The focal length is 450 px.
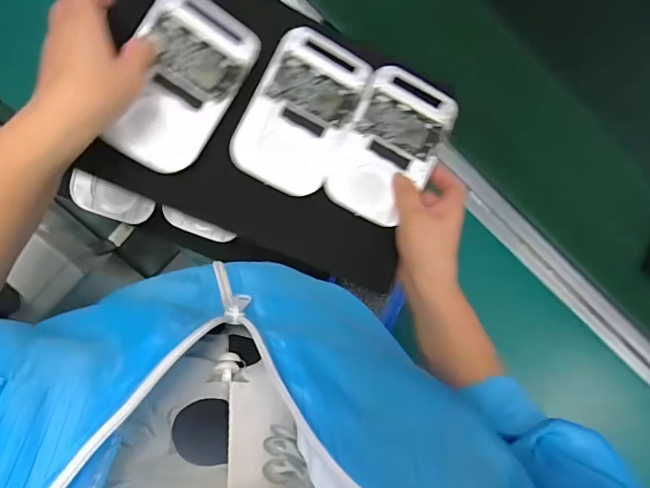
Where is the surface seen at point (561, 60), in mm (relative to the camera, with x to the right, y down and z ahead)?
(522, -406, 999)

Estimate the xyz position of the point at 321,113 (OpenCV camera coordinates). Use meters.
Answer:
(-0.004, -0.141, 0.488)

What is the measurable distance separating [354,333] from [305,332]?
0.046 meters

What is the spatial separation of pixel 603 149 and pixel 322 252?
64.6 cm

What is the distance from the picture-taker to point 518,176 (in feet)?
3.447

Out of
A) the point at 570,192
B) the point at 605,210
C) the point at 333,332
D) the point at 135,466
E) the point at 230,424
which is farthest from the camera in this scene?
the point at 570,192

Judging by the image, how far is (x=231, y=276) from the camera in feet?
1.119

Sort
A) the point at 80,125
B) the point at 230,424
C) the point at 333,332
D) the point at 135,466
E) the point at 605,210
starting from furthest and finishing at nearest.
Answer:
the point at 605,210 → the point at 80,125 → the point at 333,332 → the point at 230,424 → the point at 135,466

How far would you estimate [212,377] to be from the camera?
21.9 centimetres

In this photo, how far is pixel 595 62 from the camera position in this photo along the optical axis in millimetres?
945

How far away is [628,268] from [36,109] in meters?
0.879

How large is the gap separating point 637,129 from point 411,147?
0.614 m

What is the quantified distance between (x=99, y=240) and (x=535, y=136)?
917 mm

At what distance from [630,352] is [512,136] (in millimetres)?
565

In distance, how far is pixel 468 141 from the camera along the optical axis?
116.2 cm

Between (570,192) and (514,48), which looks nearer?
(570,192)

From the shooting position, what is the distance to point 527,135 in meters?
1.044

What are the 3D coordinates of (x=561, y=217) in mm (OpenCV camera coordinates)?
(500, -56, 954)

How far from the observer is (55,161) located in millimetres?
335

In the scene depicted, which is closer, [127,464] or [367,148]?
[127,464]

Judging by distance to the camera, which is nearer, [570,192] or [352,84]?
[352,84]

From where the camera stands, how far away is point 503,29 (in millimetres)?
1086

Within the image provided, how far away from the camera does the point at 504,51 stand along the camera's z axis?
1.093 metres
